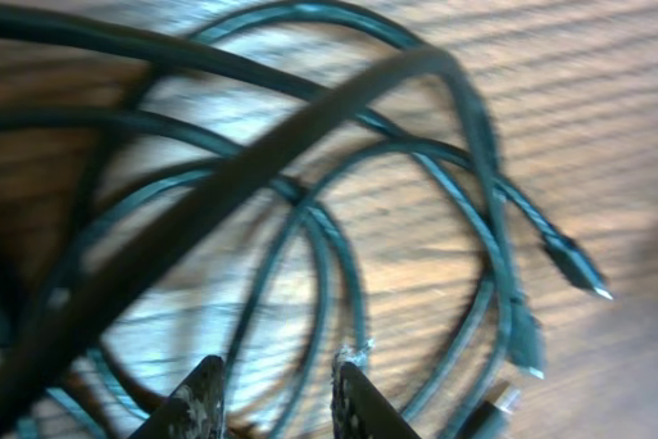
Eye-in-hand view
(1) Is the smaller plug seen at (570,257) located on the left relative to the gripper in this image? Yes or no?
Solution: No
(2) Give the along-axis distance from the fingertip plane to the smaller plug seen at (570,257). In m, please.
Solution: 0.068 metres
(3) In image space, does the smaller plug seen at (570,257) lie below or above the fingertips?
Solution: Above
